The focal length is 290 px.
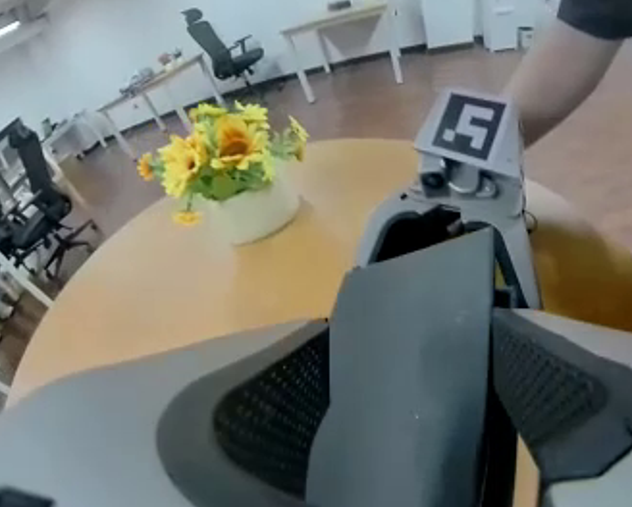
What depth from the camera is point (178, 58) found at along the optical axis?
2.878 metres

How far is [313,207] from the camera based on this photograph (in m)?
0.431

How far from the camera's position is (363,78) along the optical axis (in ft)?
8.763

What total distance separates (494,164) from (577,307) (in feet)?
0.500

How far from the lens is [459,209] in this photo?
214 millimetres

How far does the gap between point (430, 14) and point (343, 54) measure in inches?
46.33

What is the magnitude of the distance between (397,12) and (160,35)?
3069 millimetres

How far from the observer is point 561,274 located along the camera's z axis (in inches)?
8.41

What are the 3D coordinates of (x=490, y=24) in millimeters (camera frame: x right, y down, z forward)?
(1623, -2243, 1910)

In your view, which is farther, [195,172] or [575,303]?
[195,172]

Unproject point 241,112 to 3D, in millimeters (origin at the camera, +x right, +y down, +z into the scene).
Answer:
(-101, -168, 347)

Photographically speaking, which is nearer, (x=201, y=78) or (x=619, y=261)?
(x=619, y=261)

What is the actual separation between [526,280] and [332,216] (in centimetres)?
27.1

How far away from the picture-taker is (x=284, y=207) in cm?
41.7

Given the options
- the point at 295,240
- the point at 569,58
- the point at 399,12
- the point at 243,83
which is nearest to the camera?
the point at 569,58

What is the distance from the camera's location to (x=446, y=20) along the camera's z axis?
85.53 inches

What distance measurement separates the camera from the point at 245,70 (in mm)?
3310
